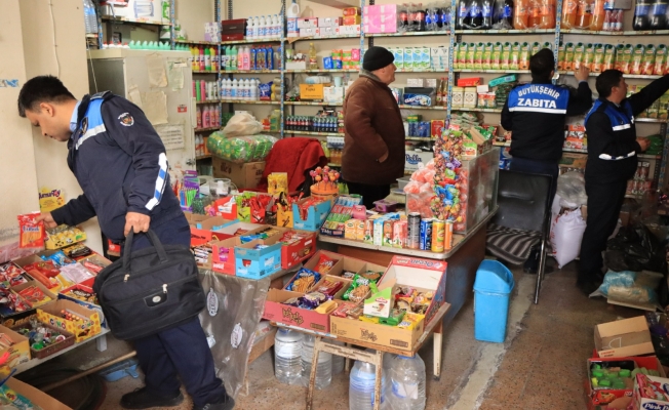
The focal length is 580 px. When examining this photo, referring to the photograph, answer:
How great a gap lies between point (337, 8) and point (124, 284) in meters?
5.49

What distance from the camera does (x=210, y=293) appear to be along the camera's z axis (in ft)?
11.3

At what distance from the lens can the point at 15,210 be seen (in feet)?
11.3

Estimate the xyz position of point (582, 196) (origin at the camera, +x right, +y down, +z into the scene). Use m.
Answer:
(2.32, -0.08, 5.42)

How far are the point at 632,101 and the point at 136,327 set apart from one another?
4.46m

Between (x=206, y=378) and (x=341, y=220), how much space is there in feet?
4.19

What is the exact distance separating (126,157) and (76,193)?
149 cm

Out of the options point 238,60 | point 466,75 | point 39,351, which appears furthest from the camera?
point 238,60

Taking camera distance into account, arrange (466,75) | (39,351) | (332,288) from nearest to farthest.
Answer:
(39,351) → (332,288) → (466,75)

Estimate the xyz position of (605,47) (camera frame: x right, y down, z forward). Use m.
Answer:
(2.60, -1.51, 5.55)

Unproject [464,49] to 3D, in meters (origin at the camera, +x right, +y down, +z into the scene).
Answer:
(1.37, -1.64, 6.12)

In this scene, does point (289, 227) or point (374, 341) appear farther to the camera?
point (289, 227)

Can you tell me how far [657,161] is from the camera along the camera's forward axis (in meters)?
5.58

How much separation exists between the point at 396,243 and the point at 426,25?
145 inches

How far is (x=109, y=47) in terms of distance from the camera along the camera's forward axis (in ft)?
17.3

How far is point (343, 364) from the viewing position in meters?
3.60

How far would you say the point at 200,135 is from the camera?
775 centimetres

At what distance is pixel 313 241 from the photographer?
3688 millimetres

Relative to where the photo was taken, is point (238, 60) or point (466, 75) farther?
point (238, 60)

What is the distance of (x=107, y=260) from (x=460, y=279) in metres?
2.34

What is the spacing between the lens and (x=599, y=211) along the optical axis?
15.9 ft

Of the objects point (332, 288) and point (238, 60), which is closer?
point (332, 288)

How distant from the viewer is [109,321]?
2.71 meters
